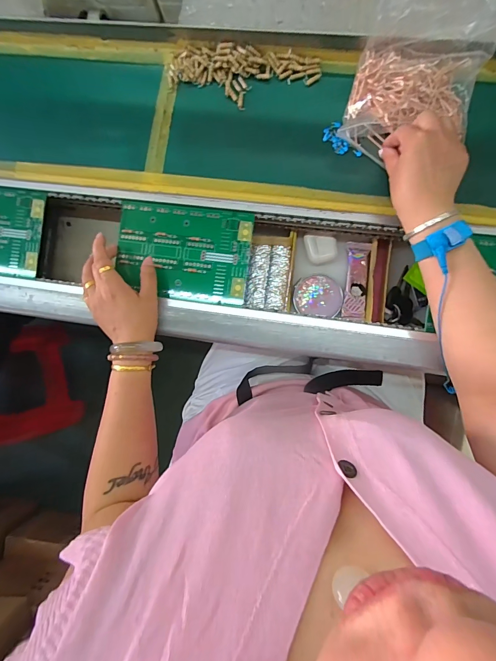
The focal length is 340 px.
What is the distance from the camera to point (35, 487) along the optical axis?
3.837 feet

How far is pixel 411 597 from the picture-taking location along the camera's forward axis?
0.077m

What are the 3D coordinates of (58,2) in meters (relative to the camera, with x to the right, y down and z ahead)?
(-0.286, -0.496, 0.510)

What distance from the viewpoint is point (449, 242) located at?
13.11 inches

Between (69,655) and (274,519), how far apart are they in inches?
5.09

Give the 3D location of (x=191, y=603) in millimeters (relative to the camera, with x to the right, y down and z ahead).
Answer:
(-31, 151, 187)

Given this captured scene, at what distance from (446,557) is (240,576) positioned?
0.394 ft

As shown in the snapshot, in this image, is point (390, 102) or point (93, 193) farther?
point (93, 193)

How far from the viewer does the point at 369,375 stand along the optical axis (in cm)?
54.8

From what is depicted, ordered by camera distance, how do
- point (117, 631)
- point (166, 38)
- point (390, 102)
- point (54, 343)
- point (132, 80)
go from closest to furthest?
1. point (117, 631)
2. point (390, 102)
3. point (166, 38)
4. point (132, 80)
5. point (54, 343)

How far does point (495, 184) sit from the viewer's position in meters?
0.436

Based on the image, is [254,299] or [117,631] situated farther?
[254,299]

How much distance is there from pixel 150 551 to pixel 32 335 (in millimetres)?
1062

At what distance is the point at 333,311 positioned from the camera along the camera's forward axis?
0.490 meters

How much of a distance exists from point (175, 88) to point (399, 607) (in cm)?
53.9

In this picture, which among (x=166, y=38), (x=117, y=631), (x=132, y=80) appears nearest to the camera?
(x=117, y=631)

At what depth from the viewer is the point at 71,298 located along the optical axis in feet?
1.472

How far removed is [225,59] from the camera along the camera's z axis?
423 mm

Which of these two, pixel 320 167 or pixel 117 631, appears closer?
pixel 117 631

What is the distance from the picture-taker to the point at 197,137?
1.433 ft

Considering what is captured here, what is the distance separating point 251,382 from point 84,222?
39.7 centimetres

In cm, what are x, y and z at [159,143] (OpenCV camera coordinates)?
(-11.5, -24.3, 43.8)

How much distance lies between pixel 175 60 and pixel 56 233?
0.315 metres
